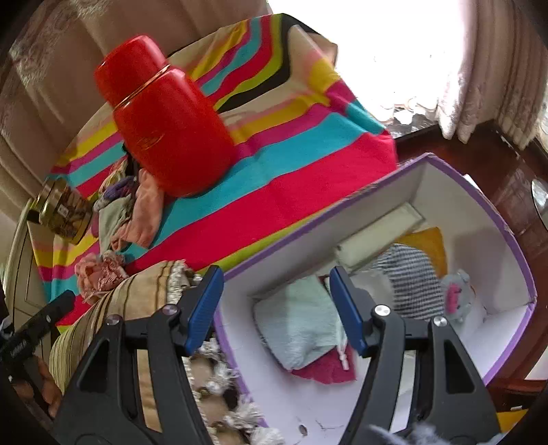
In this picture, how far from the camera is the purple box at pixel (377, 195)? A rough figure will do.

Approx. 8in.

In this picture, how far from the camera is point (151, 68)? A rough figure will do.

Approx. 6in.

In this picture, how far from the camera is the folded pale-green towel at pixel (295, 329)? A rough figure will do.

Approx. 8in.

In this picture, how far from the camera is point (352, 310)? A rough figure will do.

Approx. 3in.

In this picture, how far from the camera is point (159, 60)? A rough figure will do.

Approx. 6in.

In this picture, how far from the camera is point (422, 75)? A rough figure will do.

Approx. 25in.

